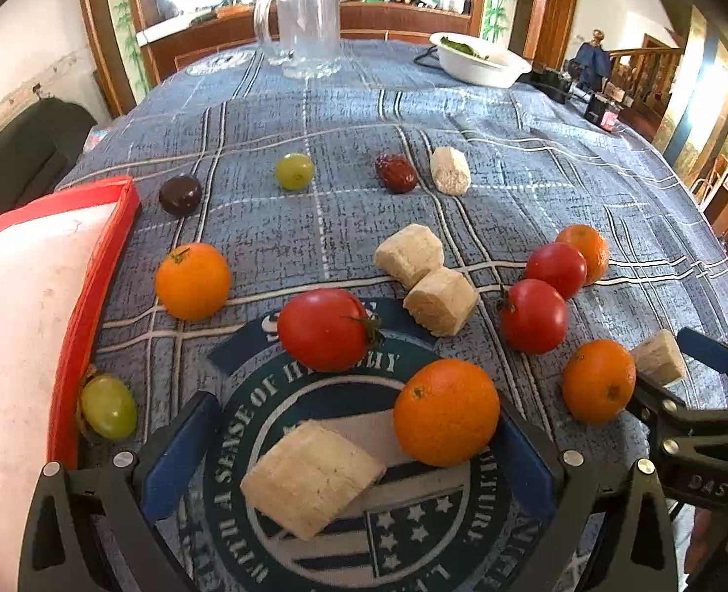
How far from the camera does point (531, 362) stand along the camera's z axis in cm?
12.2

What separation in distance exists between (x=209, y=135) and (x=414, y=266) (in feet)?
0.708

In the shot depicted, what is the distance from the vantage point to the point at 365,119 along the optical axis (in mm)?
239

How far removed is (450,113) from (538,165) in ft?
0.329

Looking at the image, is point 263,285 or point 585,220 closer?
point 263,285

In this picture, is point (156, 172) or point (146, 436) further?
point (156, 172)

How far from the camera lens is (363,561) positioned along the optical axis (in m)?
0.078

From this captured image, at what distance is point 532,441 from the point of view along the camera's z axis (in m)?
0.073

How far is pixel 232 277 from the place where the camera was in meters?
0.139

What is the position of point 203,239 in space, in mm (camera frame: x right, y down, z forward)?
(-90, -32, 153)

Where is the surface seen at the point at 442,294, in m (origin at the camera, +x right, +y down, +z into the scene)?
(0.030, -0.001, 0.114)

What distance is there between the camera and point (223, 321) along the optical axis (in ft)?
0.416

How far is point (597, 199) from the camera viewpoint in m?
0.206

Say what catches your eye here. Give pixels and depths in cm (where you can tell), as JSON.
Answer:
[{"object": "glass pitcher", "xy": [309, 27]}, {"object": "red date", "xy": [395, 173], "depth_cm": 17.1}, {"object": "red tomato", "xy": [324, 328], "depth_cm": 10.1}, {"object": "orange", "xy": [445, 412], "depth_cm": 8.5}, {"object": "dark grape", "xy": [181, 194], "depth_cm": 15.4}, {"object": "green grape", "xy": [108, 406], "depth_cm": 8.3}]

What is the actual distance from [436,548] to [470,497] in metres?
0.024

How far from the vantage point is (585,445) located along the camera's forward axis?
10.0cm

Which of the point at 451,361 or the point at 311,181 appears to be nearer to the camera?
the point at 451,361

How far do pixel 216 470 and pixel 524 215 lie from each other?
0.219 meters
